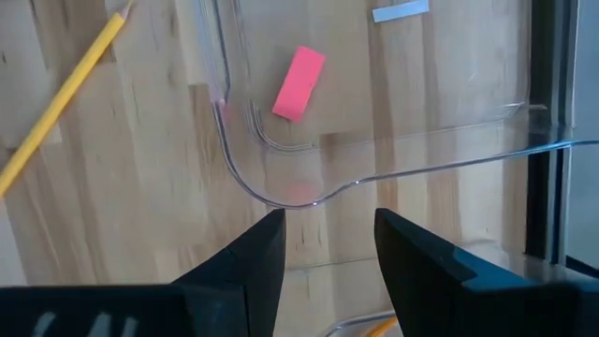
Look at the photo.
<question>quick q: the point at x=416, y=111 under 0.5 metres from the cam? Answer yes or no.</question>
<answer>Yes</answer>
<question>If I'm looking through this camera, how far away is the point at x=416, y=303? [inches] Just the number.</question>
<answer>3.0</answer>
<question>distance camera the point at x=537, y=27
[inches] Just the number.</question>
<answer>9.9</answer>
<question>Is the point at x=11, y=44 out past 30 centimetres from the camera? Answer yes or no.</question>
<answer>No</answer>
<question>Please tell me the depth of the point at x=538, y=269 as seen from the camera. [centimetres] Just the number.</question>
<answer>28.2</answer>
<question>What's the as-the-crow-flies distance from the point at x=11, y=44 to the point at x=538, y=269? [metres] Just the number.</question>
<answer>0.455</answer>
